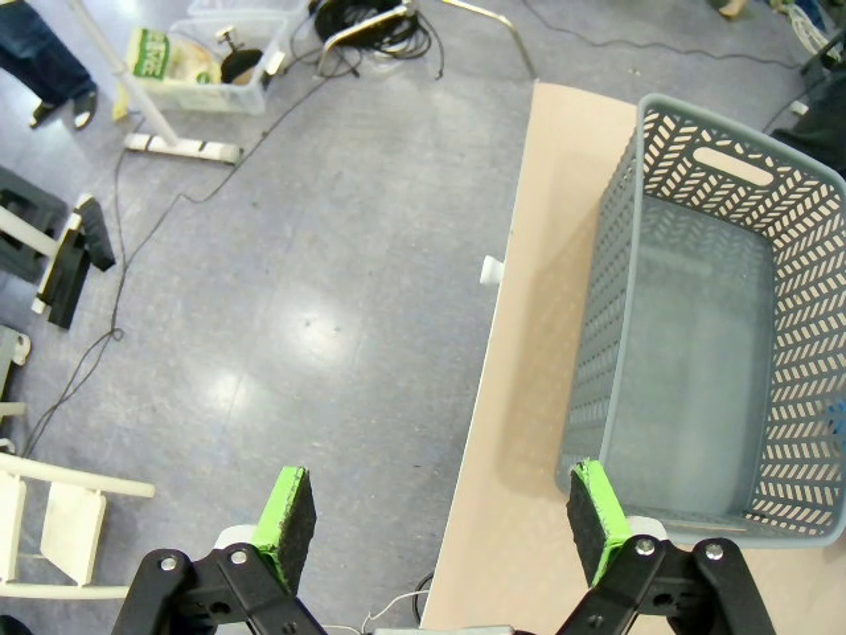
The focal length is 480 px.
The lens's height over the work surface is 15 inches.
